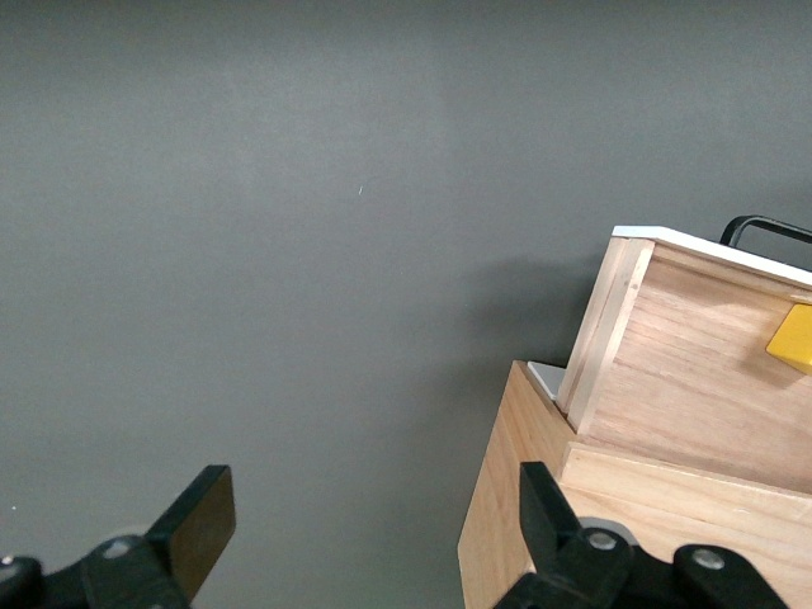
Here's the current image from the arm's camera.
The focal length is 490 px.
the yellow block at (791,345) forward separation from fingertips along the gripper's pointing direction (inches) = 10
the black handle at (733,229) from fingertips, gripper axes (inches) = right 10 / up 4 / forward 9
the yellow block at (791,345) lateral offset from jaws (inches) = right 13
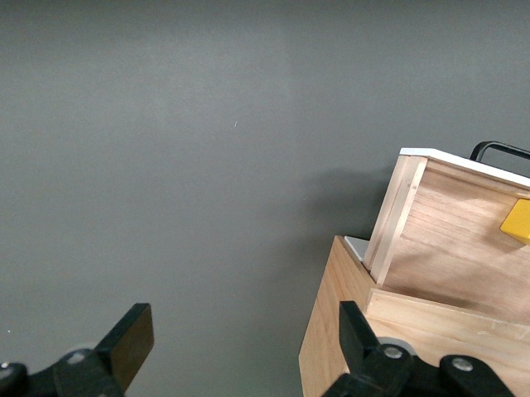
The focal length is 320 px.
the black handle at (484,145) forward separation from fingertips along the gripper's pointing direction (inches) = 9
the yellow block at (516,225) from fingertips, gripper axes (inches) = right 13 / up 0 / forward 10
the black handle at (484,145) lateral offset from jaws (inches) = right 11
